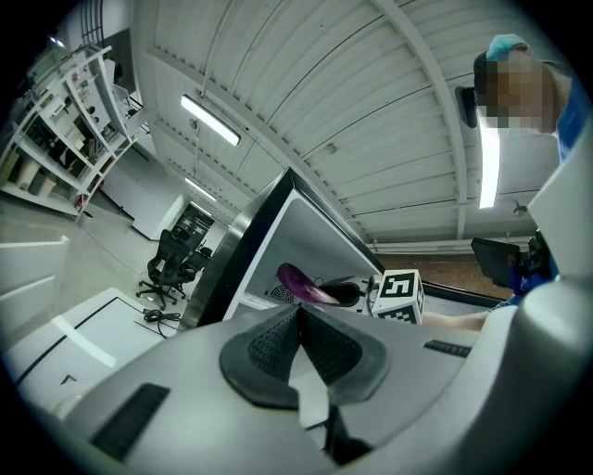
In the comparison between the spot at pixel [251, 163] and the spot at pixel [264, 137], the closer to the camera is the spot at pixel [264, 137].
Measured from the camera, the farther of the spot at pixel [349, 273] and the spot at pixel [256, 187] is the spot at pixel [256, 187].
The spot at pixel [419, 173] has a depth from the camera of 1.38 meters.
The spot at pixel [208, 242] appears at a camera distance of 3.78 meters.
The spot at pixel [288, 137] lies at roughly 1.79 meters from the camera.
